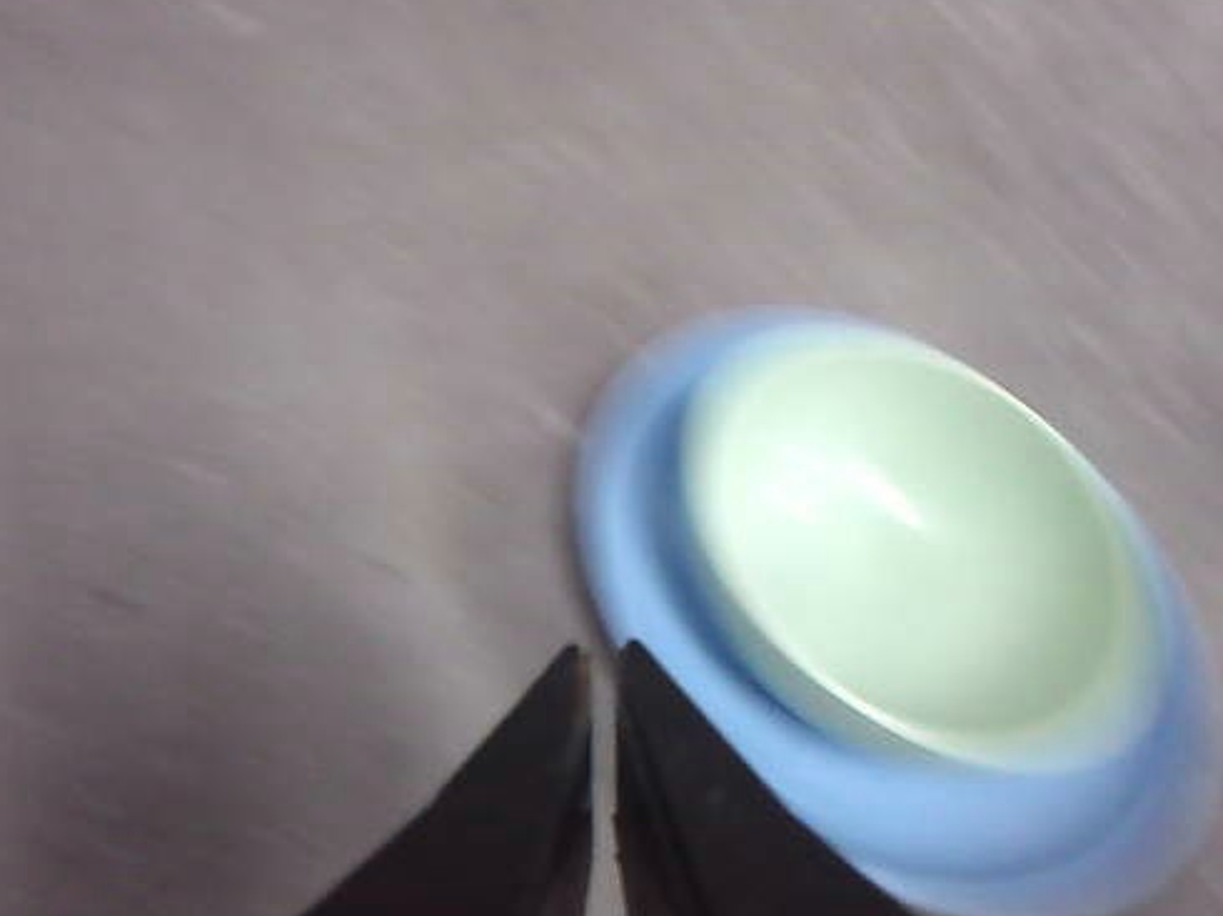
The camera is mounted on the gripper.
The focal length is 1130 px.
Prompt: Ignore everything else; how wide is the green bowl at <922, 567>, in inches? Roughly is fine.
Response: 5 inches.

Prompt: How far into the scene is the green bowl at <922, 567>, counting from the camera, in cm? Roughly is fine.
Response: 38 centimetres.

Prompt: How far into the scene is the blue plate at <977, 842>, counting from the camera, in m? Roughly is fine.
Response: 0.33 metres.

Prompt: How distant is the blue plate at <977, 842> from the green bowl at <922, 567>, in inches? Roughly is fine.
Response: 4 inches.

